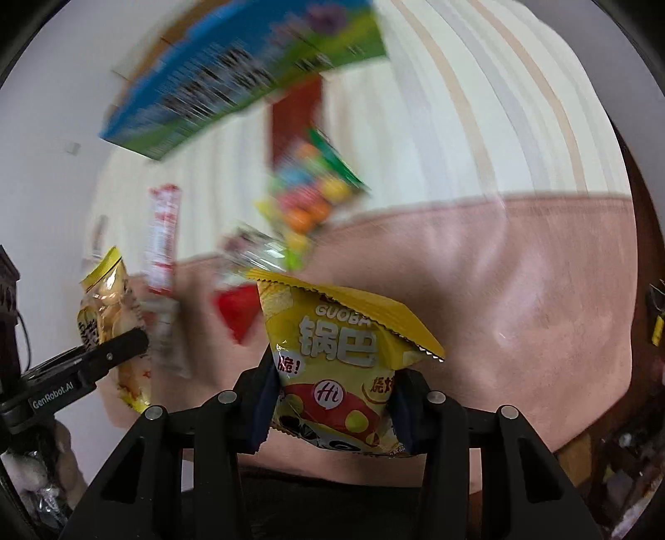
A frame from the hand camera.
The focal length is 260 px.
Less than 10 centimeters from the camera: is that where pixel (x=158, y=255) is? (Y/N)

N

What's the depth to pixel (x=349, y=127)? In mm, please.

Around 164 millimeters.

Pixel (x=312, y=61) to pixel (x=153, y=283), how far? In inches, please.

Roughly 11.4 inches.

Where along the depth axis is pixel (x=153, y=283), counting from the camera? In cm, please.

25.3 centimeters from the camera.

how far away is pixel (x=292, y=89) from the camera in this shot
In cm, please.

Pixel (x=292, y=89) sits about 18.7 centimeters away.

